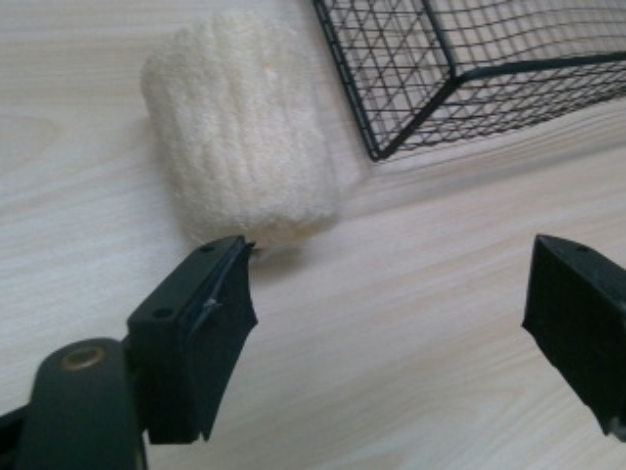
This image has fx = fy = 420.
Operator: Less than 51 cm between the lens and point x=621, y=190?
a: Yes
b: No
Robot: a
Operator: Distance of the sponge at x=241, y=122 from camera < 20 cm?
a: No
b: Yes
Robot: b
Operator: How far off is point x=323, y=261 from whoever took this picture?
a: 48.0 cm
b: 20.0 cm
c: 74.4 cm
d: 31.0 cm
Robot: b
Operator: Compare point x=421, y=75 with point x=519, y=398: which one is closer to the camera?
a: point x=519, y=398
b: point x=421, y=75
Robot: a
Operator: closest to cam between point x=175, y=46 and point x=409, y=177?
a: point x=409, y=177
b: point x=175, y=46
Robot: b
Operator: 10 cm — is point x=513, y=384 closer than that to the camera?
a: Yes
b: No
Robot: b
